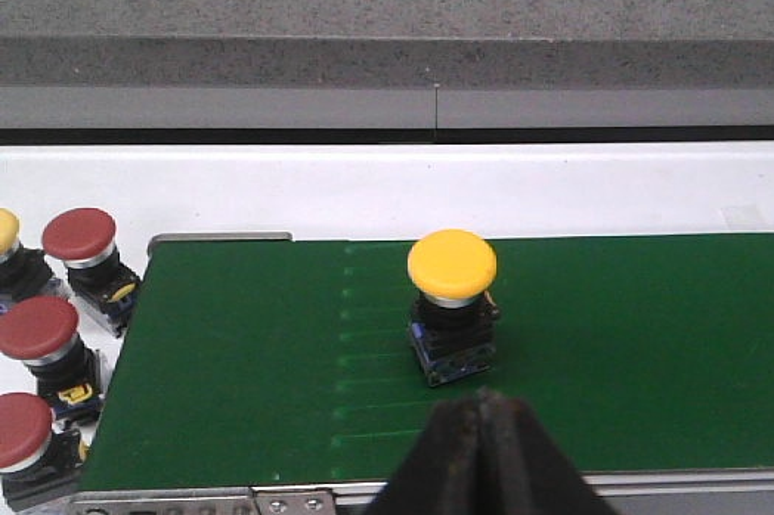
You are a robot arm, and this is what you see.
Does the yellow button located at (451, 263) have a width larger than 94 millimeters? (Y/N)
N
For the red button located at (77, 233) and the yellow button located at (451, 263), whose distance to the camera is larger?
the red button
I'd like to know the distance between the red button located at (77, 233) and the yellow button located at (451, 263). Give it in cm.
around 22.5 centimeters
